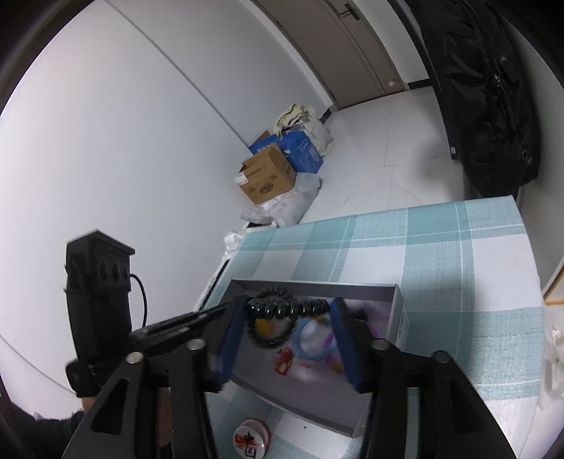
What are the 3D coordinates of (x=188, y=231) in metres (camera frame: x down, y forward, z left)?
(-0.067, 1.001, 0.499)

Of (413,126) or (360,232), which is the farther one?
(413,126)

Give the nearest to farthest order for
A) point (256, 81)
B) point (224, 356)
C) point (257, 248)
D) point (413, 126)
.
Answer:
point (224, 356) < point (257, 248) < point (413, 126) < point (256, 81)

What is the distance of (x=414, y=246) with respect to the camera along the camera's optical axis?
0.648 ft

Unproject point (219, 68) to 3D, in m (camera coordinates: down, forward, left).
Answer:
(-1.206, 1.068, 0.475)

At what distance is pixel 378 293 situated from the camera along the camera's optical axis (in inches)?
5.46

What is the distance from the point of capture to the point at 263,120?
4.546ft

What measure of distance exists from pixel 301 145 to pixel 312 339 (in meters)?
1.25

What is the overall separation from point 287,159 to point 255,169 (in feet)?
0.79

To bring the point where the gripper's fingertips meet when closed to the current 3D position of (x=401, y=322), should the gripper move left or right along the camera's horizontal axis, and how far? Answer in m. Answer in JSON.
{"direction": "right", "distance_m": 0.077}

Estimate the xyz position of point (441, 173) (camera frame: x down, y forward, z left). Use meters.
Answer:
(-0.312, 0.742, -0.667)

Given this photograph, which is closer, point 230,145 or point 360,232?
point 360,232

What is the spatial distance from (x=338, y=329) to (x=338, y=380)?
9.4cm

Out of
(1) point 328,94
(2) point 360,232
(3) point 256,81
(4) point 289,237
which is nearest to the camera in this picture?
(2) point 360,232

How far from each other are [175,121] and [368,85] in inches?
74.94

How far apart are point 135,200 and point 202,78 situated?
2.870 feet

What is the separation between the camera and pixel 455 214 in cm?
18.3

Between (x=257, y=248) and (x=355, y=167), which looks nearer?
(x=257, y=248)

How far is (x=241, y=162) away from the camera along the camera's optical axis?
1238mm

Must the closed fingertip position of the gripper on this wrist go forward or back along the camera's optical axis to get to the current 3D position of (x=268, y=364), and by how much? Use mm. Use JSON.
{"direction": "forward", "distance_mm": 75}

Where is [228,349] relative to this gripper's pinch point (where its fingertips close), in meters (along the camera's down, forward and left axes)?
(0.006, -0.050, 0.026)

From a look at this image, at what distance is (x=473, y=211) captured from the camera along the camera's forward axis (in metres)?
0.17

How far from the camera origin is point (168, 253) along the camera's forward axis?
92.3 cm

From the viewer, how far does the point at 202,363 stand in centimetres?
6.8

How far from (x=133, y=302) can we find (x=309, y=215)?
959mm

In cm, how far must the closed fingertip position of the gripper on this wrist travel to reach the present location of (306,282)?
4.4

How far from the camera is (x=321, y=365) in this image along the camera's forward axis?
0.564ft
